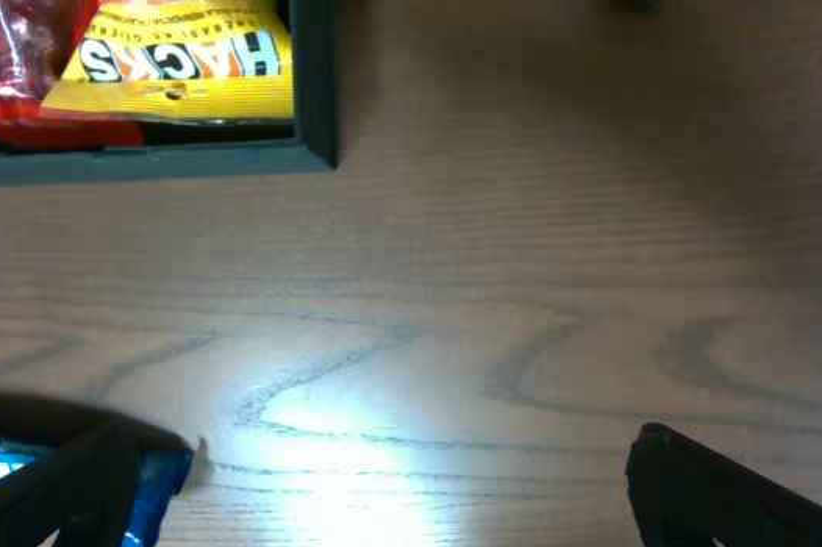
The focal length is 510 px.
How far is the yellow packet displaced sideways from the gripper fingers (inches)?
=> About 3.4 in to the left, I think.
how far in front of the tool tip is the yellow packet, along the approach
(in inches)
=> Close to 6.3 in.
